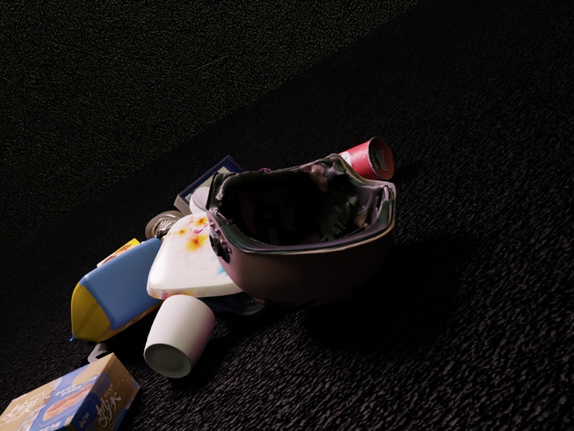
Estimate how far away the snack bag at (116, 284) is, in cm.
115.2
